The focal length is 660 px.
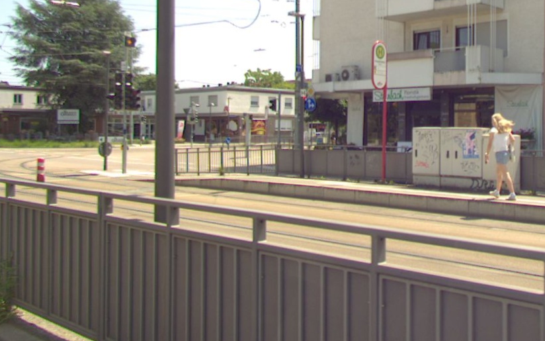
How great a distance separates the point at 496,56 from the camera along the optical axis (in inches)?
950

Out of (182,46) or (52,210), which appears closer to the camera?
(182,46)

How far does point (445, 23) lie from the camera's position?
1046 inches

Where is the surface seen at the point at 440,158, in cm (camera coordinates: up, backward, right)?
(26, -1510, 394)

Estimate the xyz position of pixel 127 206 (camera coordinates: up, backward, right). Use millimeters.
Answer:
(-644, -13352, -2707)

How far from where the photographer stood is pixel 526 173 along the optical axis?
13.8 metres

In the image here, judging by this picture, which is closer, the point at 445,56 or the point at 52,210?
the point at 52,210

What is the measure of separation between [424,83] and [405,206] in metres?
13.8

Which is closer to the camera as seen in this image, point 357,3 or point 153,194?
point 153,194

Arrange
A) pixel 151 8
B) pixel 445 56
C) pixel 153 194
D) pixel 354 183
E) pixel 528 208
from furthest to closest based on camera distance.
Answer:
pixel 445 56
pixel 153 194
pixel 354 183
pixel 528 208
pixel 151 8

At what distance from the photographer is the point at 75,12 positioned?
78695mm

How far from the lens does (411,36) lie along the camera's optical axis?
91.9ft

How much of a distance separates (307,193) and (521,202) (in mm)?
5505

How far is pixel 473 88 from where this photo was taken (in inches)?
1014

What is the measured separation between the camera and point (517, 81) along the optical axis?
950 inches

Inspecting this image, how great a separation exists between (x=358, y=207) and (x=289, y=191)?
11.7 feet

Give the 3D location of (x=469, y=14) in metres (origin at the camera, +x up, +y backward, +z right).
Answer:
(6.12, -25.68, 7.98)

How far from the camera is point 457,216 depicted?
11377mm

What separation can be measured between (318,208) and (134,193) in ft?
17.4

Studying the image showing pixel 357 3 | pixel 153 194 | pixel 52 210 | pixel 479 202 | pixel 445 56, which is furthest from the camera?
pixel 357 3

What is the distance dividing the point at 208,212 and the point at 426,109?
17.6 metres

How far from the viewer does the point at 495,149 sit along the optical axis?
1224 cm

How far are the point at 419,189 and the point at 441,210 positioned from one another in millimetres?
1175
